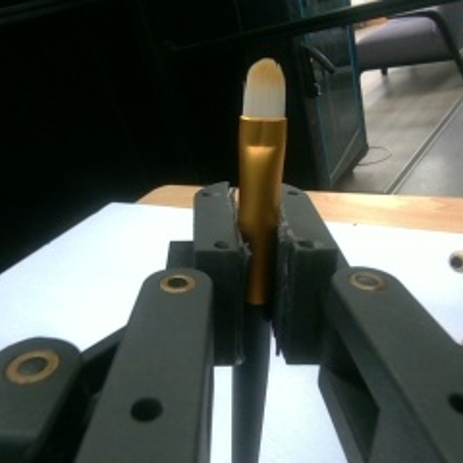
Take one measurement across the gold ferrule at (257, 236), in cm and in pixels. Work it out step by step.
Real span ≈ 4.3 cm
Opposite edges: (255, 303), (263, 120)
Span in the image = √((263 - 255)² + (303 - 120)²) = 183 px
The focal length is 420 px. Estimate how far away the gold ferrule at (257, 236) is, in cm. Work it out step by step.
Depth = focal length · real span / span in the image = 420 · 4.3 / 183 = 9.9 cm
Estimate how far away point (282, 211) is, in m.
0.101
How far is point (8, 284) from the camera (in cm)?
52.1
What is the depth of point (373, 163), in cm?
218.3
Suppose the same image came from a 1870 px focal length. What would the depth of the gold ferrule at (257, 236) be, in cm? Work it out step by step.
Depth = focal length · real span / span in the image = 1870 · 4.3 / 183 = 43.9 cm
